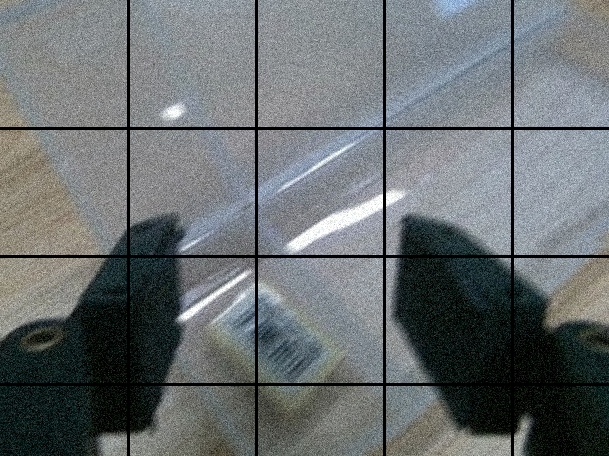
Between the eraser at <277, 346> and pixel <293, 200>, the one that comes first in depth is the eraser at <277, 346>.
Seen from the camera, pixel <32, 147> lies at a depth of 17.1 cm.
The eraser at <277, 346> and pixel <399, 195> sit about 7.7 cm from each other.
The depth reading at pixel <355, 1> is 15.9 cm.
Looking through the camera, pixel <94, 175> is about 11.8 cm away.
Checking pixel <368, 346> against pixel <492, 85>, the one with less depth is pixel <368, 346>.
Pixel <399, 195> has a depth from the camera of 17.7 cm.
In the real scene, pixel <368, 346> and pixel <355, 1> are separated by 10.9 cm, point to point.
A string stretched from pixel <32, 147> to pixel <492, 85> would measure 18.8 cm.
